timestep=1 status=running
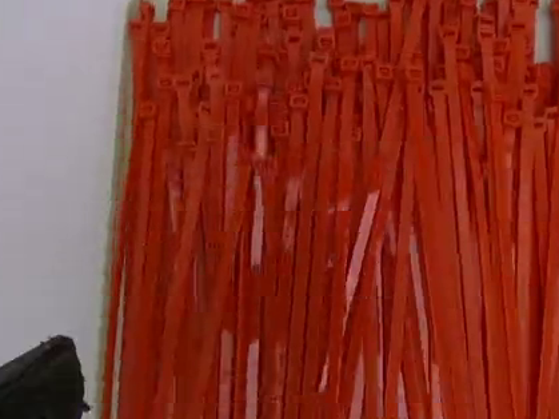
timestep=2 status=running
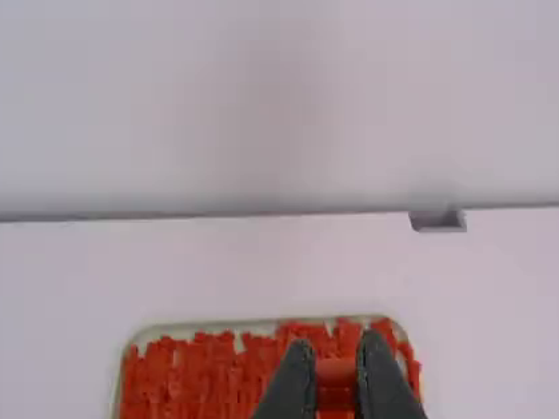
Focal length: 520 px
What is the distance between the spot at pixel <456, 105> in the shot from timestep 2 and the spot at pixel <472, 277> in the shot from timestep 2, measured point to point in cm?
Roughly 18.5 cm.
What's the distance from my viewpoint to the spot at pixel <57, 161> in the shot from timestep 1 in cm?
The camera is 27.7 cm from the spot at pixel <57, 161> in the shot from timestep 1.
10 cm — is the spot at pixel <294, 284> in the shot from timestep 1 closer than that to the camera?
No.
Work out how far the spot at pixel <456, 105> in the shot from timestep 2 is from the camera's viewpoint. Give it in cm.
The camera is 51.3 cm from the spot at pixel <456, 105> in the shot from timestep 2.
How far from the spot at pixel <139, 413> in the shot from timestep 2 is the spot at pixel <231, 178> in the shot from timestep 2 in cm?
24.6 cm
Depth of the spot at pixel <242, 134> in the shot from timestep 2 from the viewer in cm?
Maybe 53.1 cm.
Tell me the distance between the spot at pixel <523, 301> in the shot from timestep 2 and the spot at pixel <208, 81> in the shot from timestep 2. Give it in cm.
It comes to 39.1 cm.
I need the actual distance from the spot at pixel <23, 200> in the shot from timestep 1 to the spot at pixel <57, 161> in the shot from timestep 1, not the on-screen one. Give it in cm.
2.6 cm
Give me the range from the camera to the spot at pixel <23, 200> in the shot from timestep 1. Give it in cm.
Estimated at 27.6 cm.
